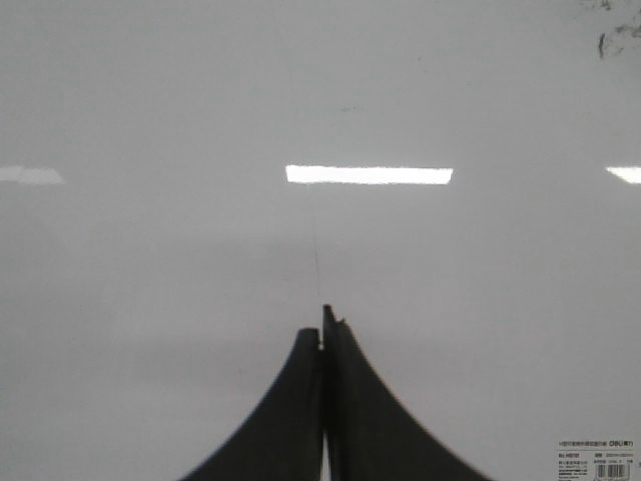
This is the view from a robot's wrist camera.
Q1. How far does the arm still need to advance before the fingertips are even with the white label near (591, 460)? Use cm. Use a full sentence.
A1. The axial distance from the jaws to the white label near (591, 460) is 14.8 cm.

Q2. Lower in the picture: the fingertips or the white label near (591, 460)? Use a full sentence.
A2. In the picture, the white label near (591, 460) appears lower than the fingertips.

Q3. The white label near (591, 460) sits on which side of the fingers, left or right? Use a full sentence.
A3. The side of the gripper that the white label near (591, 460) is on is the right.

